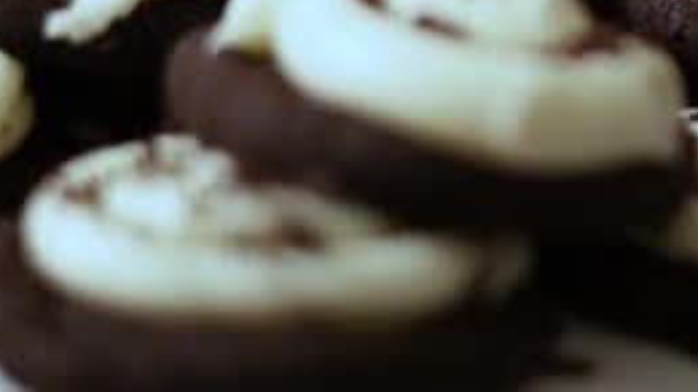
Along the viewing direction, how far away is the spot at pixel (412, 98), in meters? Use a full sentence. From the lens, the spot at pixel (412, 98) is about 0.383 m away.
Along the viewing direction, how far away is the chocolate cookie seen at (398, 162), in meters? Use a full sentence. From the lens, the chocolate cookie seen at (398, 162) is about 0.381 m away.
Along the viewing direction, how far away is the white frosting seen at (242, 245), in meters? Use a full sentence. From the lens, the white frosting seen at (242, 245) is about 0.379 m away.
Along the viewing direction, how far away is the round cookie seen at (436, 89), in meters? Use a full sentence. From the lens, the round cookie seen at (436, 89) is about 0.383 m away.
